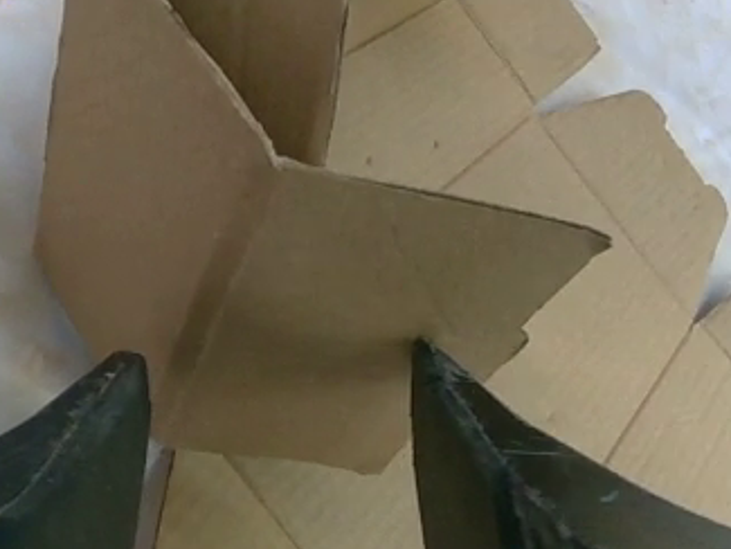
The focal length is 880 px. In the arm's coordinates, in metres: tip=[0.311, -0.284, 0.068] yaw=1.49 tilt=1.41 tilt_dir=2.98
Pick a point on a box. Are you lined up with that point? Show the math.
Box: pixel (311, 172)
Going straight down, the gripper lands at: (275, 371)
Gap right in the image ≈ -0.015 m (measured in the arm's xy plane; from this camera angle, the point appears right of the landing spot)
Gap up in the image ≈ 0.009 m
Image right, in the arm's axes = (cos(yaw), sin(yaw)) = (cos(1.49), sin(1.49)) = (0.081, 0.997)
Image up, in the arm's axes = (-sin(yaw), cos(yaw)) = (-0.997, 0.081)
Move = gap right * image right + gap up * image up = -0.015 * (0.081, 0.997) + 0.009 * (-0.997, 0.081) = (-0.010, -0.014) m
New position = tip + move = (0.311, -0.284) + (-0.010, -0.014) = (0.301, -0.298) m
Distance to move = sqrt((-0.010)^2 + (-0.014)^2) = 0.017 m
Lined up (within 0.02 m)? 0.017 < 0.02, so yes
